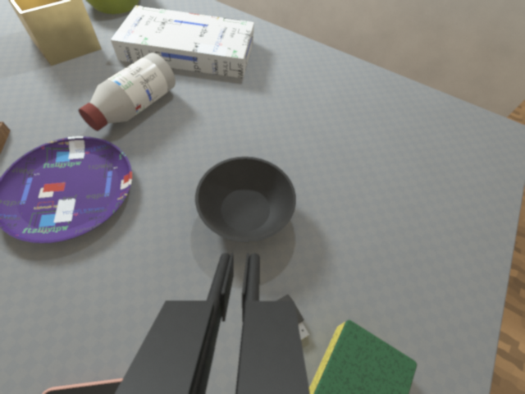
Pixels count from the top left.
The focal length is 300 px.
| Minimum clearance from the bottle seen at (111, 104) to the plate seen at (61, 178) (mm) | 9 |
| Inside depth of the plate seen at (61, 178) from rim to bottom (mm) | 9 |
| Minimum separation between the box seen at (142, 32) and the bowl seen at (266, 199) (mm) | 174 |
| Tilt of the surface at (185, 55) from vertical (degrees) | 1 |
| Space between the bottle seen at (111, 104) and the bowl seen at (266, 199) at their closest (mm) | 134 |
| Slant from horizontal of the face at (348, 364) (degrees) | 0 |
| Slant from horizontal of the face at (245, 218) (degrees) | 0 |
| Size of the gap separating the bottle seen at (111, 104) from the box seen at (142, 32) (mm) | 32 |
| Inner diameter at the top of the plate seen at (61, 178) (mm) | 128 |
